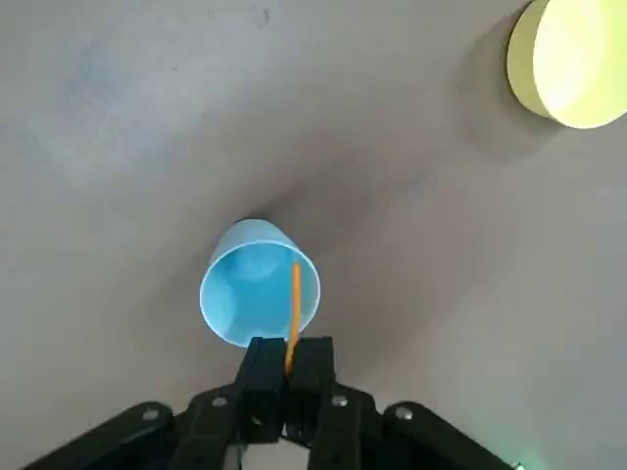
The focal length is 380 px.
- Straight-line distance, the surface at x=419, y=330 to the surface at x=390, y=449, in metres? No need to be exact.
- 0.30 m
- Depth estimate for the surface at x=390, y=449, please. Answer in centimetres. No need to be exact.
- 10 cm
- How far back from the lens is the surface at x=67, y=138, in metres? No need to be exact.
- 0.26 m
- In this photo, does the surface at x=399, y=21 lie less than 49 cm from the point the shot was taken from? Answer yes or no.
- yes
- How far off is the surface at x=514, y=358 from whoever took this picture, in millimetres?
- 427 mm
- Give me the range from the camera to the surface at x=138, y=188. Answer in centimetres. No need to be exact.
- 28 cm
